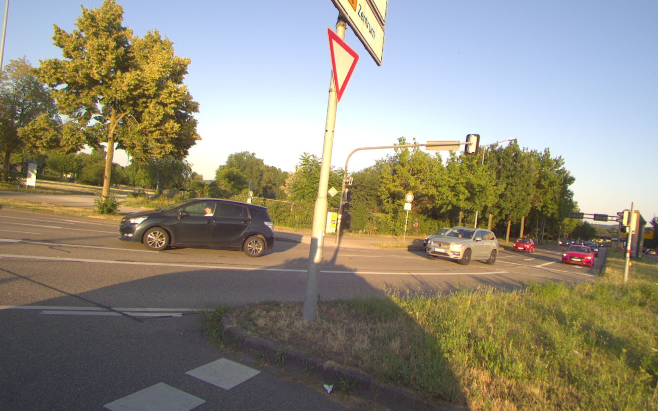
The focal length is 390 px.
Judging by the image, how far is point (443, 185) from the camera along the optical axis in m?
33.0

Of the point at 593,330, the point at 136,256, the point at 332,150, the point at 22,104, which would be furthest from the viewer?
the point at 22,104

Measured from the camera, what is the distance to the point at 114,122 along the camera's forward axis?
20689 millimetres

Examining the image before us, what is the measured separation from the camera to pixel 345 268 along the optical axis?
12.2 metres

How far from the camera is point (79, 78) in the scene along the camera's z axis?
17800 mm

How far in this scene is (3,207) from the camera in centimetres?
1782

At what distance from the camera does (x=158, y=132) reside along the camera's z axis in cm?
1889

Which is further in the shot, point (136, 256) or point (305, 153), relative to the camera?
point (305, 153)

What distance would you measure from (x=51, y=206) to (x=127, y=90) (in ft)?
29.9

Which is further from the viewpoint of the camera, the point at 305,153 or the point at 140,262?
the point at 305,153

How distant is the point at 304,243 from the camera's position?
20534 mm

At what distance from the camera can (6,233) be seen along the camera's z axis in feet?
34.8

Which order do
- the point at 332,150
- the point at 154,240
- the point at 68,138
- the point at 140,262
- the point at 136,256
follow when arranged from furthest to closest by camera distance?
the point at 68,138 → the point at 154,240 → the point at 136,256 → the point at 140,262 → the point at 332,150

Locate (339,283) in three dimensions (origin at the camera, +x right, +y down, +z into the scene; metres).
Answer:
(0.25, 1.73, 9.03)

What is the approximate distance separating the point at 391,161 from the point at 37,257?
104ft

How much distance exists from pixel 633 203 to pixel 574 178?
140 ft

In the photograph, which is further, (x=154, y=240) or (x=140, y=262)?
(x=154, y=240)

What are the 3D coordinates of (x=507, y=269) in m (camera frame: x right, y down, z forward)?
(8.46, 2.92, 18.45)

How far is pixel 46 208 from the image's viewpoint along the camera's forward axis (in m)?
20.4

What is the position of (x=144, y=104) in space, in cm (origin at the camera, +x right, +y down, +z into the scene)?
(-886, -466, 1910)

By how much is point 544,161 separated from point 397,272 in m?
51.2

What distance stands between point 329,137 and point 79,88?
20.7 meters

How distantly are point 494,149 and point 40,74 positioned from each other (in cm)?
3773
